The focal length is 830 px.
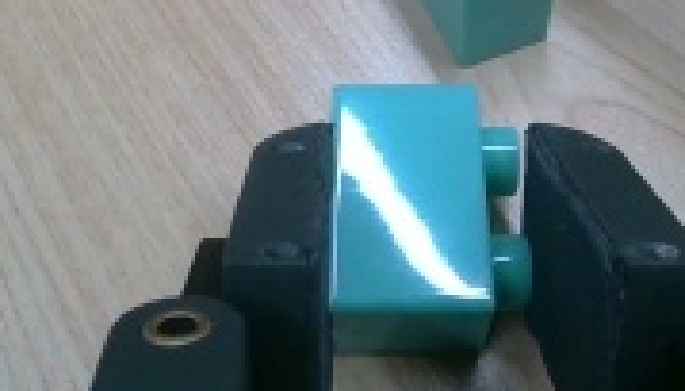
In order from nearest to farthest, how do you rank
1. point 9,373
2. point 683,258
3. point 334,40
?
point 683,258
point 9,373
point 334,40

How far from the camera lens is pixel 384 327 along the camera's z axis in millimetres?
88

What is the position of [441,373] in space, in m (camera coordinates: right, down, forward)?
(0.012, 0.022, 0.104)

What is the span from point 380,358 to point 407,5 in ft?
0.201

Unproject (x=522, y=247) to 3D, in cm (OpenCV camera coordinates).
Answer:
(2.0, 0.6, 9.2)

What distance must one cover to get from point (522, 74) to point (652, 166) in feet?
0.079

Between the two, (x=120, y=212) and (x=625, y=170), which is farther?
(x=120, y=212)

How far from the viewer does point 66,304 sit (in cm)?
11.6

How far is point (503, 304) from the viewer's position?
9.3 cm

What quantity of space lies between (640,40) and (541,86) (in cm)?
1.8

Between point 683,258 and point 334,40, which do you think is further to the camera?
point 334,40

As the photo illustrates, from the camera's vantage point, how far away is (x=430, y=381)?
0.340ft

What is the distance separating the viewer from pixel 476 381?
0.104 m

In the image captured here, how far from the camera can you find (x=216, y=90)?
0.430 feet

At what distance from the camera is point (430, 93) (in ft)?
0.320

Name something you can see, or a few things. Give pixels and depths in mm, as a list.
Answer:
- teal brick [396, 235]: 89 mm

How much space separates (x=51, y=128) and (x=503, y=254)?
7.6 centimetres

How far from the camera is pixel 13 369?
0.367ft
